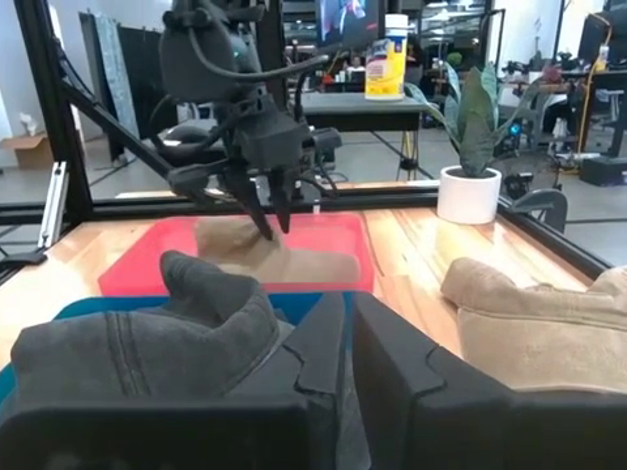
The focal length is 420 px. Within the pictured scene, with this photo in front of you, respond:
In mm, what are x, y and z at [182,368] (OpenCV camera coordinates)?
(-64, 65, 204)

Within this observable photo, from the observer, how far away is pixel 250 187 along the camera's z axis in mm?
424

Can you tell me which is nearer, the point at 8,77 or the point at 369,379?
the point at 369,379

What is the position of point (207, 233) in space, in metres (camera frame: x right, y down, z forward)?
(-0.130, -0.002, 0.518)

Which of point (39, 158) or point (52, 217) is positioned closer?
point (52, 217)

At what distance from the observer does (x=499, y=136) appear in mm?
646

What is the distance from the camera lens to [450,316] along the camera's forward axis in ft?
1.441

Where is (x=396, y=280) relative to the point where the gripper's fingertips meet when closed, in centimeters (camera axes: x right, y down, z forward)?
(9.1, 3.6, 40.7)

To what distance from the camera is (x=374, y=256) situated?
57.5 centimetres

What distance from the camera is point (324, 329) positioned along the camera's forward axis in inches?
3.15

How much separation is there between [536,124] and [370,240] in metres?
4.008

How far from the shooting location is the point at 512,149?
360.0cm

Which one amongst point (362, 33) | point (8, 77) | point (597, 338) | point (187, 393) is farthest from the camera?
point (8, 77)

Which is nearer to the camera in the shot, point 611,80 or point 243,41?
point 243,41

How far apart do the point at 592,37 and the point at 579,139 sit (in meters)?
0.931

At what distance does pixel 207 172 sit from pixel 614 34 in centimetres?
477.3

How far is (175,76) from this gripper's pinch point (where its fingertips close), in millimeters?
292

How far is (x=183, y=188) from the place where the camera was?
0.397 m

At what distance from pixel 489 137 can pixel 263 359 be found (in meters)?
0.539

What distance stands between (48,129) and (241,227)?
413mm

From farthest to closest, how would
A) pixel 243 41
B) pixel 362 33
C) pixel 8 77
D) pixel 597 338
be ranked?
pixel 8 77
pixel 362 33
pixel 243 41
pixel 597 338

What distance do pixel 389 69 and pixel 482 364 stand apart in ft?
3.112

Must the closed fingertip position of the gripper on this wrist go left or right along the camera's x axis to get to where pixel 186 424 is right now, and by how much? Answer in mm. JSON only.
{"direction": "left", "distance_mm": 20}

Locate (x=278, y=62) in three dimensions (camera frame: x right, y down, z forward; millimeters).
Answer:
(-53, -263, 644)

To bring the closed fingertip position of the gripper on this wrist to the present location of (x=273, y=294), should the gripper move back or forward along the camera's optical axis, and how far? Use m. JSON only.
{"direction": "forward", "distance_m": 0.244}

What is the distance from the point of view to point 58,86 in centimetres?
65.9

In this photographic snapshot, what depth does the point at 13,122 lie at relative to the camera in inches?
197.16
